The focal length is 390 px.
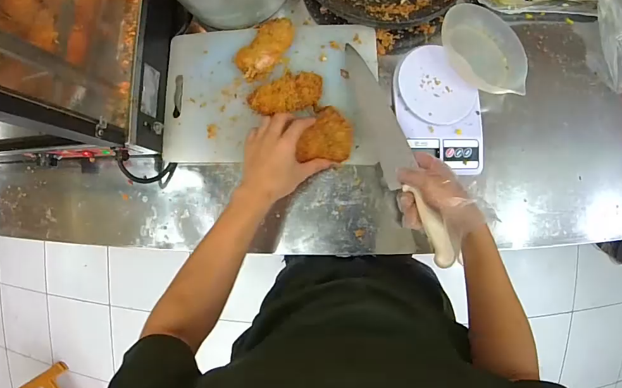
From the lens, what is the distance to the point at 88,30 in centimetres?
49.2

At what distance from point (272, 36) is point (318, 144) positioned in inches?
7.45

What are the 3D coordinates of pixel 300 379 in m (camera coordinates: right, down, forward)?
(-0.004, 0.154, 0.298)

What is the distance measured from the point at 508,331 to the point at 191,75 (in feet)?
1.988

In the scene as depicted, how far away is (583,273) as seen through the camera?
4.414 ft

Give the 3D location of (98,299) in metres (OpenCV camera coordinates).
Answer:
(-0.959, 0.504, 1.561)

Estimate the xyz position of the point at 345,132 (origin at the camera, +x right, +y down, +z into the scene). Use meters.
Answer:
(0.051, -0.088, 0.559)

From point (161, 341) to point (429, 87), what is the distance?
0.505 m

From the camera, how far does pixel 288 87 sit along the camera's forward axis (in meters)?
0.578

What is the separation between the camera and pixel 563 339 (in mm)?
1329

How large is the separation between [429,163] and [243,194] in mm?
256

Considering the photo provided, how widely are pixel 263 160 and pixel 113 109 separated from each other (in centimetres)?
23.8

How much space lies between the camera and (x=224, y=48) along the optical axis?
61.2 cm

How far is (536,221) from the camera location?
0.562 m

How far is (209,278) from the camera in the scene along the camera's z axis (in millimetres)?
444

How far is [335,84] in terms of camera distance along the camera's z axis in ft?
1.943

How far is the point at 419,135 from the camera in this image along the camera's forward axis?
56.9cm
